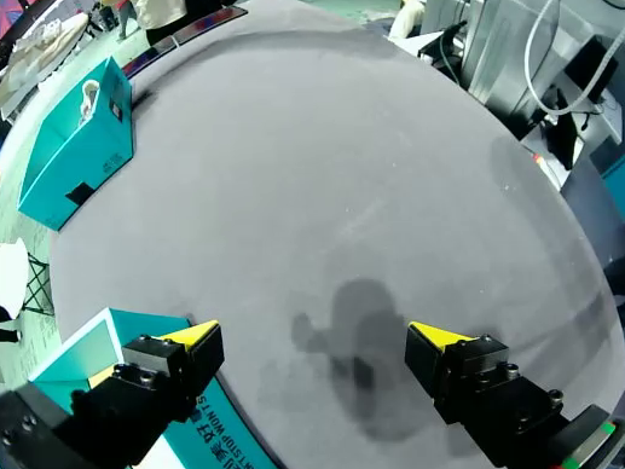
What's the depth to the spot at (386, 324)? Approximately 275 millimetres.
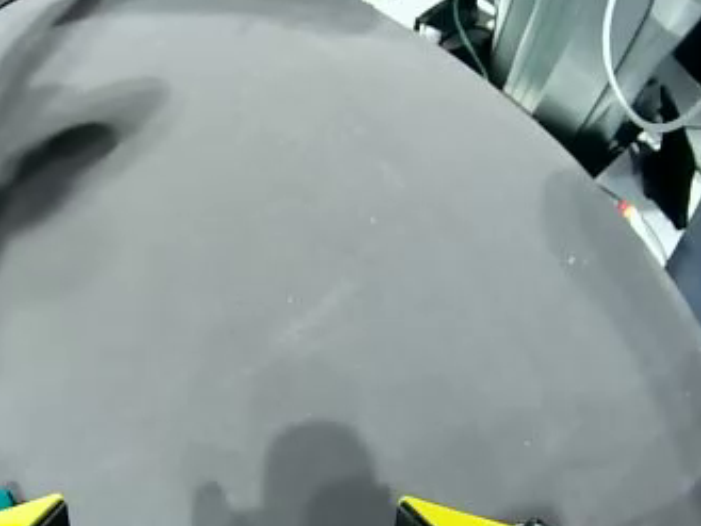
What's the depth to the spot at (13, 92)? Approximately 414 millimetres.
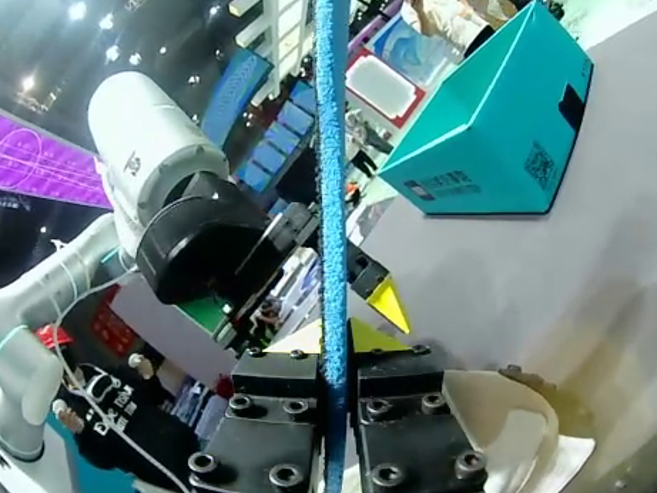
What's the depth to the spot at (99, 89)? Approximately 233 millimetres.
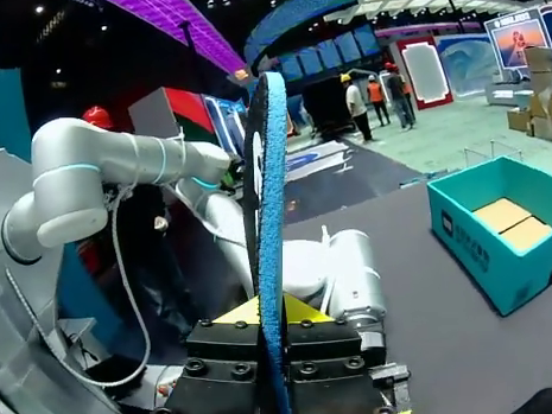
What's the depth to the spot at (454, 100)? Approximately 5913 millimetres.
